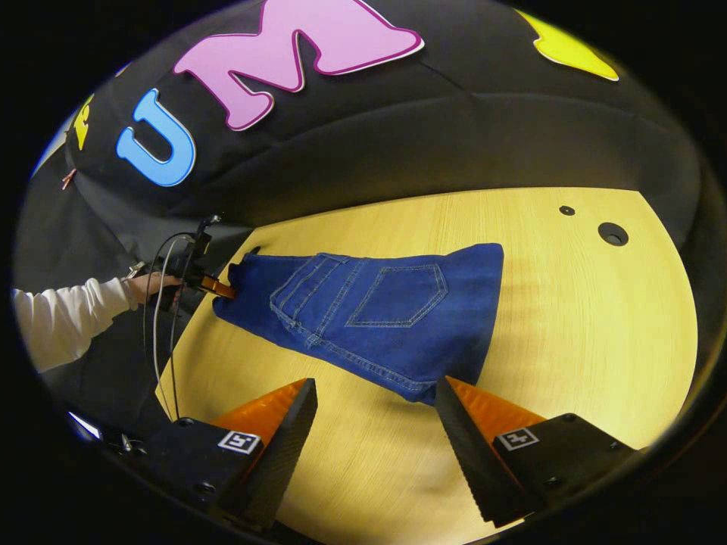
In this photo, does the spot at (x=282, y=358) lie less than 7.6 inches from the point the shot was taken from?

no

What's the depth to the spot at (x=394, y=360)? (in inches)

~9.9 inches

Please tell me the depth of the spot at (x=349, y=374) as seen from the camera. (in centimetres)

~28.9 centimetres

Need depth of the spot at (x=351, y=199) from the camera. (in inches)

~21.5 inches

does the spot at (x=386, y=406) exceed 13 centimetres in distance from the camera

yes

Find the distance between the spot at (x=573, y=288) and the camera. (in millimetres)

~211 millimetres

